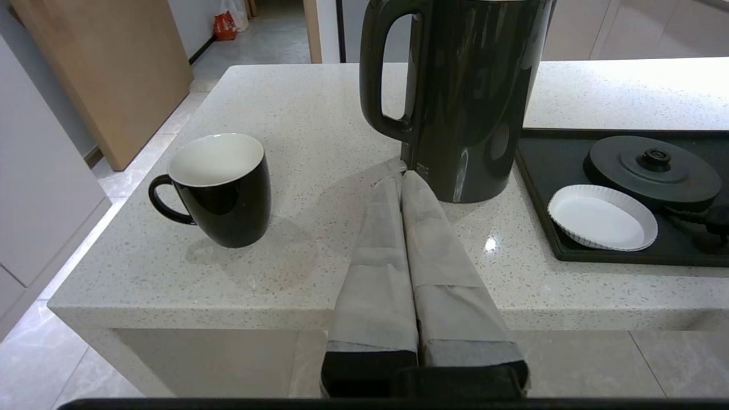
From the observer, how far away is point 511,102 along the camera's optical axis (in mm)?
361

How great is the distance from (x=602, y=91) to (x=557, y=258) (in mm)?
434

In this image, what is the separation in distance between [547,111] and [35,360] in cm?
153.7

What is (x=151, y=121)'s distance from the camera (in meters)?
2.086

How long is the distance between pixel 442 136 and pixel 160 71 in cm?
234.6

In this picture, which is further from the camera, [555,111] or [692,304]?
[555,111]

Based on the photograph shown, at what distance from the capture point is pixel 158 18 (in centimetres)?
216.4

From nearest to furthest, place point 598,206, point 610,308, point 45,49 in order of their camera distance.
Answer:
point 610,308
point 598,206
point 45,49

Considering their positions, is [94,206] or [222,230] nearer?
[222,230]

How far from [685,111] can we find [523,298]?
0.497m

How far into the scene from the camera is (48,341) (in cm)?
115.8

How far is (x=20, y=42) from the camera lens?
4.558 feet

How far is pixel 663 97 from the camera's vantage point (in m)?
0.619

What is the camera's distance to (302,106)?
61.1 cm

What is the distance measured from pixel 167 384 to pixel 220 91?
0.477m

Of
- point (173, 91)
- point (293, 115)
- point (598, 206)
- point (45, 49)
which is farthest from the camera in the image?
point (173, 91)

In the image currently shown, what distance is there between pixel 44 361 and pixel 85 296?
110.8 cm

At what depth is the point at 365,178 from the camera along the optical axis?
0.468m

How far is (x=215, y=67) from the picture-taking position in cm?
278.9

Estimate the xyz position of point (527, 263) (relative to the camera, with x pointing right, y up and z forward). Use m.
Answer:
(0.162, -0.053, 0.370)

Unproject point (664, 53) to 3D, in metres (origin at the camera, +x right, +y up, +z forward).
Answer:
(1.199, 0.634, 1.477)

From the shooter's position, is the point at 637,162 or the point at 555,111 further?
the point at 555,111

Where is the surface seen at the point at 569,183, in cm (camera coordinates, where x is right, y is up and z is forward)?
(25.4, 3.4, 46.2)
